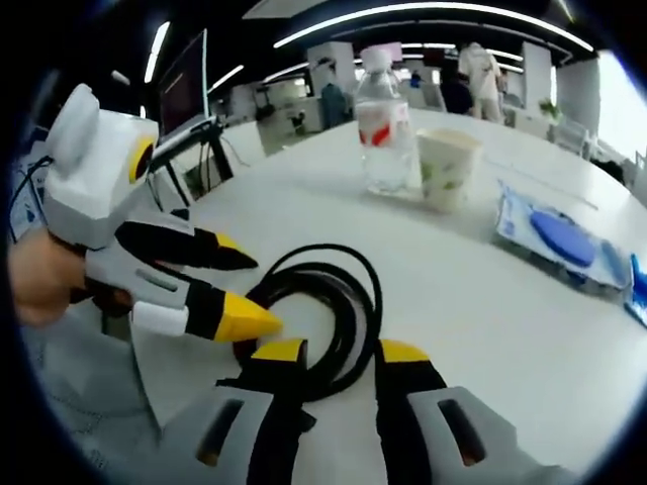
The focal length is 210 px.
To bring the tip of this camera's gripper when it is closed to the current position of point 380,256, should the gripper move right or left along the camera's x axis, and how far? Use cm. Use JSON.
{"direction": "right", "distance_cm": 2.7}

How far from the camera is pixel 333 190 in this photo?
0.938 feet

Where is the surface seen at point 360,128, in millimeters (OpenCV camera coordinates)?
(27, -132, 213)

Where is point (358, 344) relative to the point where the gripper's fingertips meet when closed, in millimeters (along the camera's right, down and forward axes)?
(3, 8, 1)

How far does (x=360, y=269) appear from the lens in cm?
17.7

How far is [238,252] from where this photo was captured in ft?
0.591

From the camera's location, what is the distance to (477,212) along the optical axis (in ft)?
0.675

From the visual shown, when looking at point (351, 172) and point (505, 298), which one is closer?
point (505, 298)

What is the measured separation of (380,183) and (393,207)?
0.037 metres

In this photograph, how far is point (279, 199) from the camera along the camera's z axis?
29.4cm

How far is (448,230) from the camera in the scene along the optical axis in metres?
0.193

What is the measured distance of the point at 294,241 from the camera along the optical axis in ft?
0.711

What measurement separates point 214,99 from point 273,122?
1.833 metres

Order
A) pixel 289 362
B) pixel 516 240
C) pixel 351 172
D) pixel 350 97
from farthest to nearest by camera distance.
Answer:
pixel 350 97
pixel 351 172
pixel 516 240
pixel 289 362

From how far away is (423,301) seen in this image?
0.143 meters

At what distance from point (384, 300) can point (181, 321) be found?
13.2cm

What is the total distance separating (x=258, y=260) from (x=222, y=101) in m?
6.018

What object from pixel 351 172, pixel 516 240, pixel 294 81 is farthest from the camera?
pixel 294 81

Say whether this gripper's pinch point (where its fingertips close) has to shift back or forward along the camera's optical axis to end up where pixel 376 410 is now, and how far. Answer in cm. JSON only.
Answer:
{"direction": "back", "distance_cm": 3.3}

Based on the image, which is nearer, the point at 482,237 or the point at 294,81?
the point at 482,237

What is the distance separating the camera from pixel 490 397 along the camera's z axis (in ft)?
0.262

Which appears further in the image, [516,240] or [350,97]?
[350,97]

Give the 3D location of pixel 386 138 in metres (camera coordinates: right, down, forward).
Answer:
(0.052, -0.113, 0.200)

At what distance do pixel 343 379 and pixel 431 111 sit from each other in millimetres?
1014

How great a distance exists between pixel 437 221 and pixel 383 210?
0.061 meters

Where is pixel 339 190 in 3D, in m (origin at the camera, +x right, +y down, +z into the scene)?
(0.004, -0.076, 0.283)

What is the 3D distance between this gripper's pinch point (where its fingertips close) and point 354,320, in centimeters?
1.2
